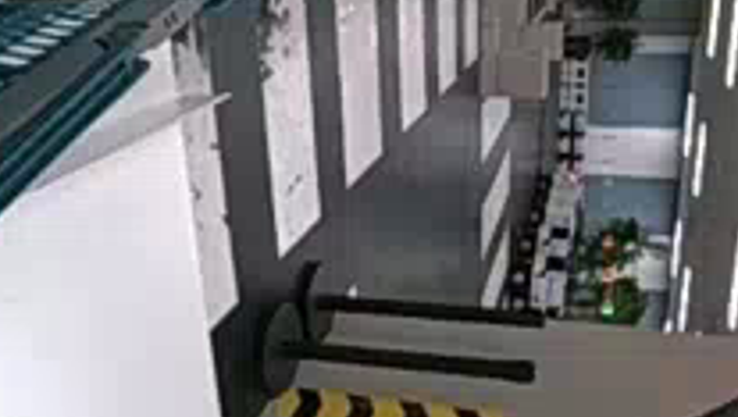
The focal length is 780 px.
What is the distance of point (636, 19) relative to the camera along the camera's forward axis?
13.343m

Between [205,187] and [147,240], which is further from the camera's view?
[205,187]

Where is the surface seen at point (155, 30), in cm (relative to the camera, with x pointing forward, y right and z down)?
(29.0, -7.9, -6.6)

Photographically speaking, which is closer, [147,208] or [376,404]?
[147,208]

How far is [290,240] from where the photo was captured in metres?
2.780

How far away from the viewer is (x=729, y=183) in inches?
372.44

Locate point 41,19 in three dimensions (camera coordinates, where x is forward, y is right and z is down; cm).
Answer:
(31.7, -13.3, -7.7)

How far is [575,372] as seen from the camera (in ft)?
9.158

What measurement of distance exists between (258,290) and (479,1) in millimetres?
4448

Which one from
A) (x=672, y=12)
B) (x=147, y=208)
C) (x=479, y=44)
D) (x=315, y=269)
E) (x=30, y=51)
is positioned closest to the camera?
(x=30, y=51)

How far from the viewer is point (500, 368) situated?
7.976 ft

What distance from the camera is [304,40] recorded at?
9.238 ft

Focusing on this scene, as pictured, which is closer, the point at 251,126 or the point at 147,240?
the point at 147,240

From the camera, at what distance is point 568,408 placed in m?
2.589

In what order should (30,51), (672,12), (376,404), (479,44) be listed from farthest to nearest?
1. (672,12)
2. (479,44)
3. (376,404)
4. (30,51)

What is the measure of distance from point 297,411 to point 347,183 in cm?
105.0

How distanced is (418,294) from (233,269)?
2.567 meters

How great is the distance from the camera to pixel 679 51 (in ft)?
43.554

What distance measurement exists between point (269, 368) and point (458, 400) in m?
0.656

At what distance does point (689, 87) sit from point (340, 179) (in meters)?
11.758

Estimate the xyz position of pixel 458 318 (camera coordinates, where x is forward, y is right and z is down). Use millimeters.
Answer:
(2856, 332, 410)

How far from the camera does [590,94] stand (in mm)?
13989

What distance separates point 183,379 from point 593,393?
2.287m
